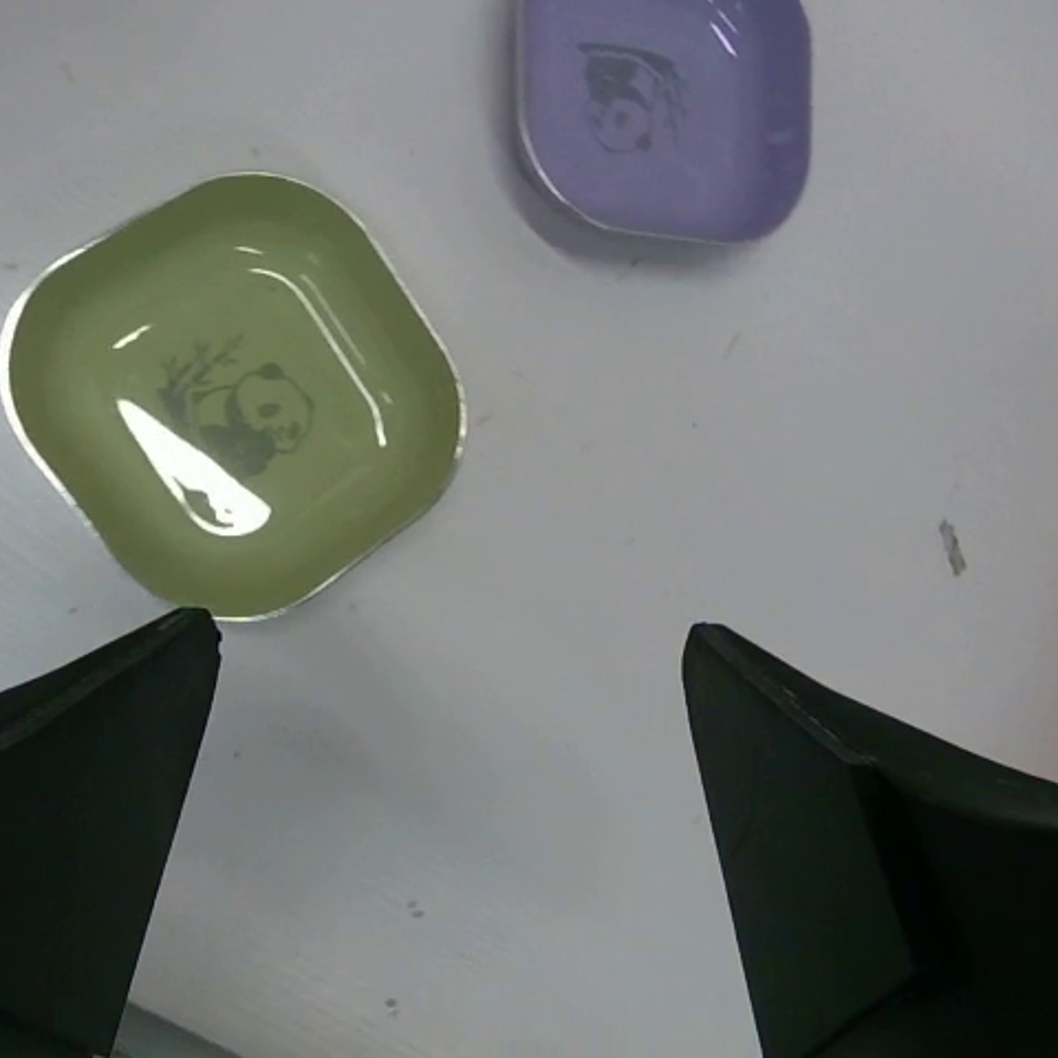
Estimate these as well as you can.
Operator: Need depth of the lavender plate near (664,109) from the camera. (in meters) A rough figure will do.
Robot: about 0.40 m
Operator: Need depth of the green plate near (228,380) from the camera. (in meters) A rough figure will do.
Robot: about 0.34 m
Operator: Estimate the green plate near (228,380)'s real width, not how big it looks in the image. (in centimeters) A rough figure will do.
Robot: about 14 cm
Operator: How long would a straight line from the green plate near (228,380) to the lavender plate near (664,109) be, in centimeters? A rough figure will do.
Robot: about 24 cm
